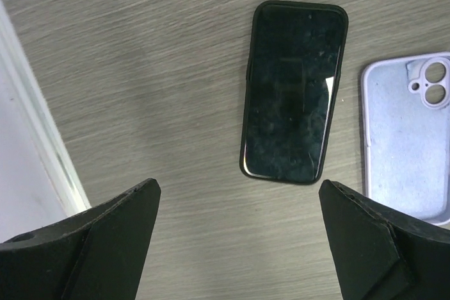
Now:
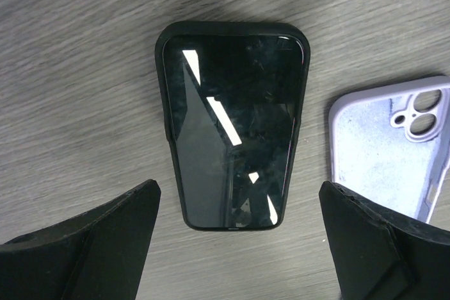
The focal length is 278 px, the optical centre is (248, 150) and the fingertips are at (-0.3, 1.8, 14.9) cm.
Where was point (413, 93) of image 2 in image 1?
[423, 64]
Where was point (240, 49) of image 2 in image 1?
[304, 17]
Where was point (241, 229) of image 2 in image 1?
[285, 182]
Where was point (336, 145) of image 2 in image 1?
[367, 106]
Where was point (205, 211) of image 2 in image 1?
[257, 161]
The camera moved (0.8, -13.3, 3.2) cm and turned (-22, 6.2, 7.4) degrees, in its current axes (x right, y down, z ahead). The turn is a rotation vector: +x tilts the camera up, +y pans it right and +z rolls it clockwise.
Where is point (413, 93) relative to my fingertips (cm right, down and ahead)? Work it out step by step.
Match in image 1: (423, 64)
Lens distortion: small
Corrected for the turn = (423, 64) rotated by (22, -6.2, -7.4) degrees = (397, -91)
Disparity in y = -91 - 93 = -184 px
Pixels from centre = -91 - 150 = -241 px
Depth = (focal length * move down - pixels from centre * move ahead) / disparity = (278 * (-13.3) - (-241) * 3.2) / (-184) = (-3697.4 - (-771.2)) / (-184) = -2926.2 / (-184) = 15.9 cm
Right of the camera = (x - centre x) * depth / focal length = (413 - 248) * 15.9 / 278 = 9.4 cm
Down from the camera = (y - centre y) * depth / focal length = (93 - 150) * 15.9 / 278 = -3.3 cm
From the fingertips = (right, down, depth) - fingertips = (9.4, -3.3, 15.9) - (-0.3, 1.8, 14.9) = (9.7, -5.1, 1.0) cm
Between the fingers? no
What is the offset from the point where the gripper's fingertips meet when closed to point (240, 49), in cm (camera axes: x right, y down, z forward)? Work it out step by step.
Match in image 1: (304, 17)
Lens distortion: small
Corrected for the turn = (304, 17) rotated by (22, -6.2, -7.4) degrees = (255, -157)
Disparity in y = -157 - 49 = -206 px
Pixels from centre = -157 - 150 = -307 px
Depth = (focal length * move down - pixels from centre * move ahead) / disparity = (278 * (-13.3) - (-307) * 3.2) / (-206) = (-3697.4 - (-982.4)) / (-206) = -2715 / (-206) = 13.2 cm
Right of the camera = (x - centre x) * depth / focal length = (240 - 248) * 13.2 / 278 = -0.4 cm
Down from the camera = (y - centre y) * depth / focal length = (49 - 150) * 13.2 / 278 = -4.8 cm
From the fingertips = (right, down, depth) - fingertips = (-0.4, -4.8, 13.2) - (-0.3, 1.8, 14.9) = (-0.1, -6.6, -1.7) cm
Between the fingers? no
